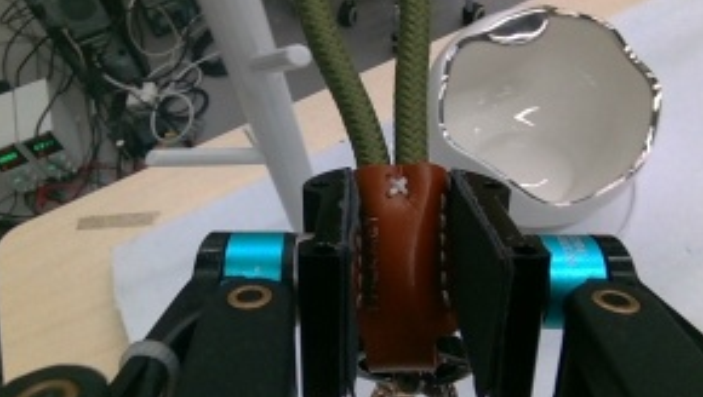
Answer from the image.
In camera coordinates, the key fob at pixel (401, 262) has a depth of 9.3 centimeters.
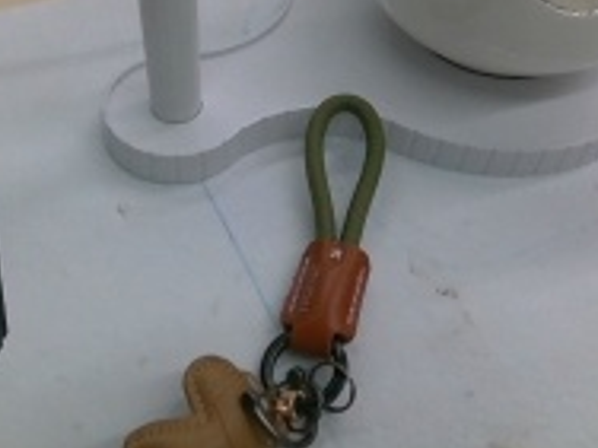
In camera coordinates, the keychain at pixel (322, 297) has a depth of 22.2 centimeters.
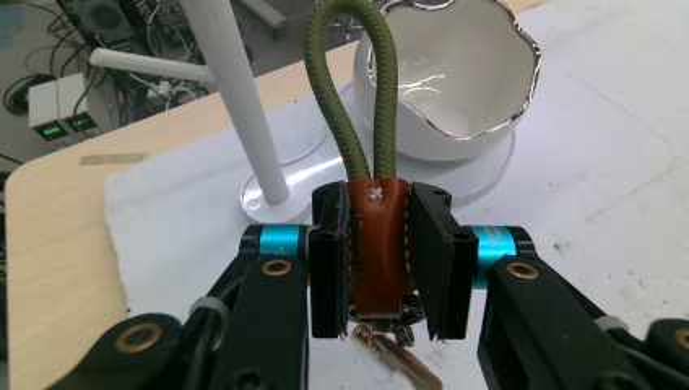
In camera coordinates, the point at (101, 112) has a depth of 118.9 centimeters.
